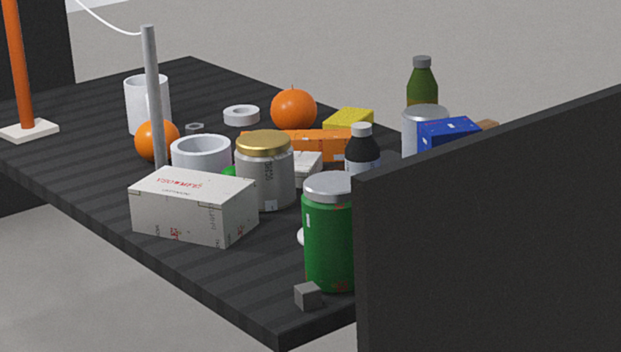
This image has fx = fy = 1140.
less depth (the nut at 194,129 vs the box at 194,206): the box
distance from camera to the jar at 268,167: 1.66 m
more distant: point 12,92 or point 155,58: point 12,92
closer to camera (point 173,145 vs point 499,53): point 173,145
